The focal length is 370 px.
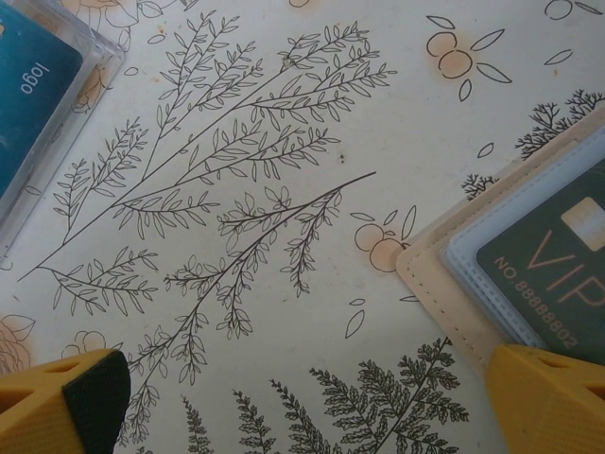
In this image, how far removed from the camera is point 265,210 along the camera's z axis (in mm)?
121

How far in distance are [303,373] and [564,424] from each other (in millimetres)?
64

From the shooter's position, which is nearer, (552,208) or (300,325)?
(552,208)

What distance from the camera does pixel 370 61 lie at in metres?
0.119

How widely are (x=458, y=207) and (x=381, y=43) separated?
0.191ft

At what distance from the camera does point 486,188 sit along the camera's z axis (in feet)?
0.344

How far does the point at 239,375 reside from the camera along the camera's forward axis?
0.378ft

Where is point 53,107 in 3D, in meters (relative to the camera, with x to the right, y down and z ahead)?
(-0.092, -0.045, 0.138)

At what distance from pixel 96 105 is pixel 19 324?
89 millimetres

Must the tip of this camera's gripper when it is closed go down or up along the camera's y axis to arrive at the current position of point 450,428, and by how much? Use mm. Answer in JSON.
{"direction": "down", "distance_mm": 19}

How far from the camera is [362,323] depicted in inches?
4.27

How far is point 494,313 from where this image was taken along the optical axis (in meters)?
0.093

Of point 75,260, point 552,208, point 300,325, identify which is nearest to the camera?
point 552,208

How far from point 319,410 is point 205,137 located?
0.315 feet

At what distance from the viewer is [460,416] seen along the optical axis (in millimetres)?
98

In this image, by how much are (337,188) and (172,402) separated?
87 millimetres

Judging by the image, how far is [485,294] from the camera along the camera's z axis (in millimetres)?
92

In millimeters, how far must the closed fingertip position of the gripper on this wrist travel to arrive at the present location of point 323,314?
21

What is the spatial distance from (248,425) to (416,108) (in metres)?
0.109

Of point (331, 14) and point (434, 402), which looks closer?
point (434, 402)

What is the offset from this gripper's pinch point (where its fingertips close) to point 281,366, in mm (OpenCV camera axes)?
(-7, 7, 19)

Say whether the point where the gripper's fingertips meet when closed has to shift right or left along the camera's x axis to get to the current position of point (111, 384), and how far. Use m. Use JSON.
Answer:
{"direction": "left", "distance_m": 0.046}

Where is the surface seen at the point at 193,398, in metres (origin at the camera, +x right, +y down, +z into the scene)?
(-0.034, 0.055, 0.118)

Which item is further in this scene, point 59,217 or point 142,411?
point 59,217

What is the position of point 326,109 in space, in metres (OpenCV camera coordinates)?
(0.009, -0.038, 0.121)

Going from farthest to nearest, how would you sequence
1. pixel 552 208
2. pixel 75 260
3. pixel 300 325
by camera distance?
pixel 75 260 → pixel 300 325 → pixel 552 208

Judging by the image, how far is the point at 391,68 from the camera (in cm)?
11.7
